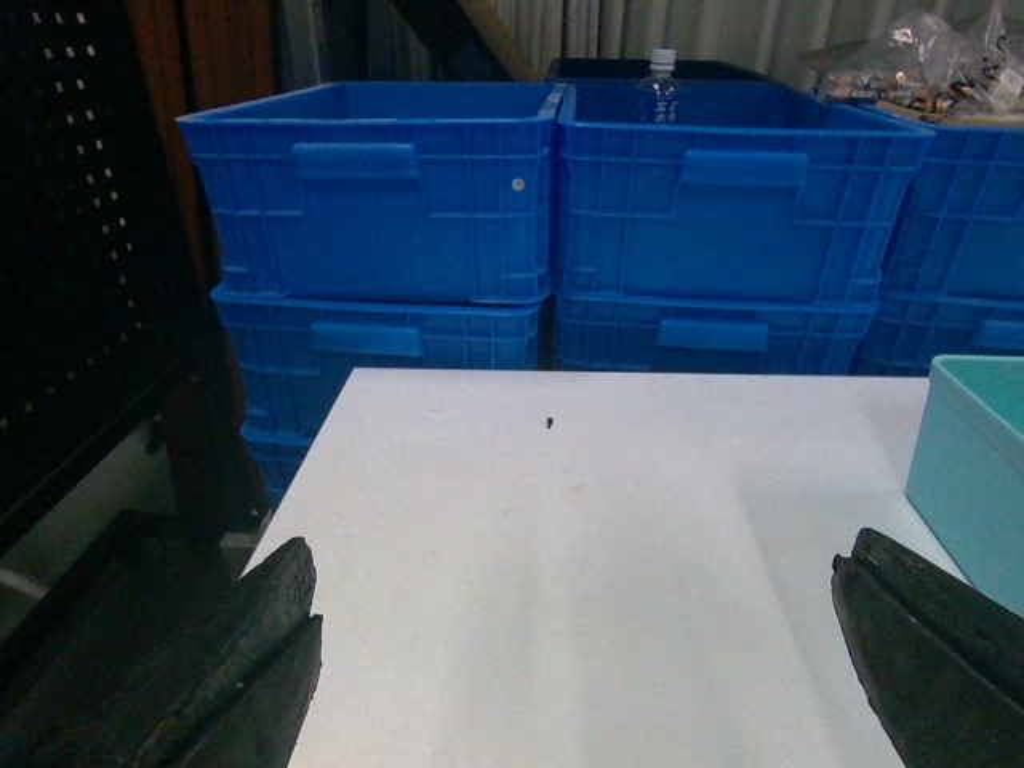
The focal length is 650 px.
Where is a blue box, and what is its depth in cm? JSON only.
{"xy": [354, 191], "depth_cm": 54.1}
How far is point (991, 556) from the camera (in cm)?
35.6
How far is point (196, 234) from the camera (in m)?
1.004
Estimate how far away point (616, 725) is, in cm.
30.3
